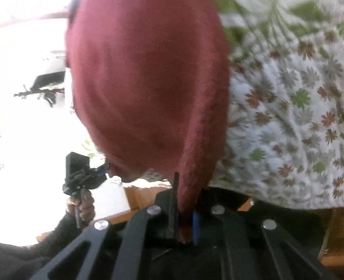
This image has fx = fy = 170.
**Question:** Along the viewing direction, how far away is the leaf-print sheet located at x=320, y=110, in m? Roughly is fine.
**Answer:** 0.08

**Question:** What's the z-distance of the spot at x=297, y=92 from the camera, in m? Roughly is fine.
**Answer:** 0.09

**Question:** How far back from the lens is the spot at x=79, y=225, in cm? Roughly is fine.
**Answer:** 37

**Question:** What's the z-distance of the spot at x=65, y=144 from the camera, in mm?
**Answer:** 2189

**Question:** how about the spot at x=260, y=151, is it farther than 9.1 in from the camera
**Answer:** no

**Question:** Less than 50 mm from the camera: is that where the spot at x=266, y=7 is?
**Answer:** no

